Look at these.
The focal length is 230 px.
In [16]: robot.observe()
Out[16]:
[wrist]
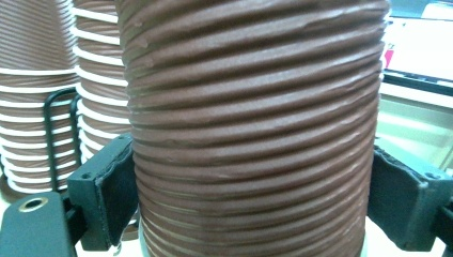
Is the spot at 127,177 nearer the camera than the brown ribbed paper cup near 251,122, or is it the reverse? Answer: the brown ribbed paper cup near 251,122
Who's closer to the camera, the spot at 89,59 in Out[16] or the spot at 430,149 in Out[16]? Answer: the spot at 89,59 in Out[16]
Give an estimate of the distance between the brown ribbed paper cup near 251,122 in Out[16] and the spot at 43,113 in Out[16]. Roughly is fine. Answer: ~10 inches
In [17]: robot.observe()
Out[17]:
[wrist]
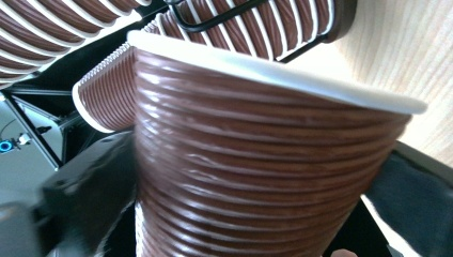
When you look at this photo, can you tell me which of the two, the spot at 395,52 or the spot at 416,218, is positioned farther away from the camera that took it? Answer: the spot at 395,52
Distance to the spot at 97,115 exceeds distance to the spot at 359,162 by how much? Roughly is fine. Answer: ~6 inches
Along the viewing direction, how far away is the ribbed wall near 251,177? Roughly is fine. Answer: ~2 inches
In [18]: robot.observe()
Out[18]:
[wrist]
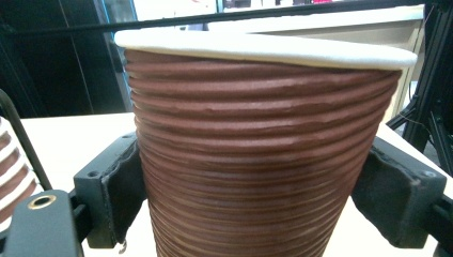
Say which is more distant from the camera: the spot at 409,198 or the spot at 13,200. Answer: the spot at 13,200
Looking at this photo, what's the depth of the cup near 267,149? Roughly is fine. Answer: ~2 inches
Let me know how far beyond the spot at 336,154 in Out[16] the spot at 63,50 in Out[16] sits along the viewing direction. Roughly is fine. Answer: ~6 inches
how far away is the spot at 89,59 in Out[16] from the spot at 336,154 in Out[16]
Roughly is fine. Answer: ~7 inches
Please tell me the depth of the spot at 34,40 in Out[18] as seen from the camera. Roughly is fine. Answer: ~46 inches
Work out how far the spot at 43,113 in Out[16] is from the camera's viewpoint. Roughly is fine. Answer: ~9 inches
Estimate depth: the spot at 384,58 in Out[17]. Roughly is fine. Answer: ~7 inches
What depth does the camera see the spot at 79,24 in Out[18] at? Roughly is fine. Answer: ~47 inches
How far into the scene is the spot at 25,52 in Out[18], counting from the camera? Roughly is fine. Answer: ~47 inches
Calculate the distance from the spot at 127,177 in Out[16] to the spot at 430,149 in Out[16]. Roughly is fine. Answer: ~74 inches
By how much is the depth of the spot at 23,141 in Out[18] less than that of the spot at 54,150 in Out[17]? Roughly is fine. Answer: 51 inches
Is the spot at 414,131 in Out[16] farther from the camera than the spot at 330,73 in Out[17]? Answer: yes
